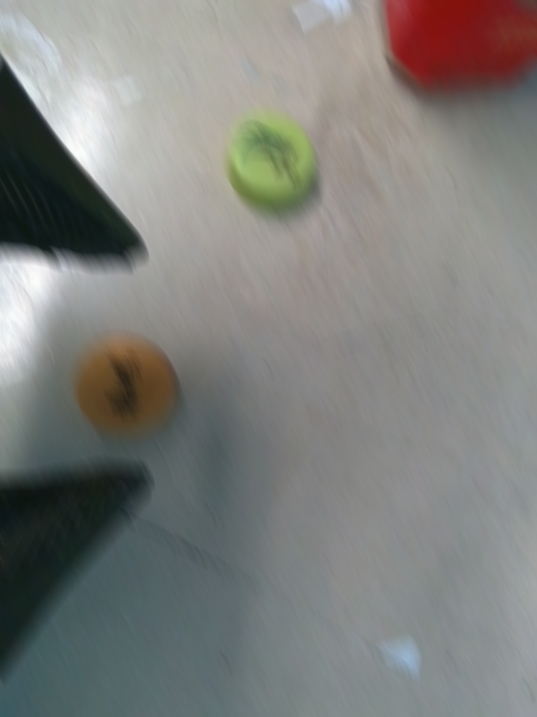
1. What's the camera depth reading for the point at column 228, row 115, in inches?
6.2 in
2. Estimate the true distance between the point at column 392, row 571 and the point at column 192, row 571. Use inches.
2.7 in
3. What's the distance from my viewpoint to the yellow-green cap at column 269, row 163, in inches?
5.8 in
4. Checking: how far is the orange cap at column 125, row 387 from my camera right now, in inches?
5.2 in
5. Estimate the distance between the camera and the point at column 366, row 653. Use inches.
5.9 in
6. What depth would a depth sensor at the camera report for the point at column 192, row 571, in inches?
5.6 in
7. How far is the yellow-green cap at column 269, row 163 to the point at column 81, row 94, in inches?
2.7 in
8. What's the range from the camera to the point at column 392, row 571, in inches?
6.0 in
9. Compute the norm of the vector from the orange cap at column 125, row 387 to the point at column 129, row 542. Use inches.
2.0 in
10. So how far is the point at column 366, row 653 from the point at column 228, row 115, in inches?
7.7 in
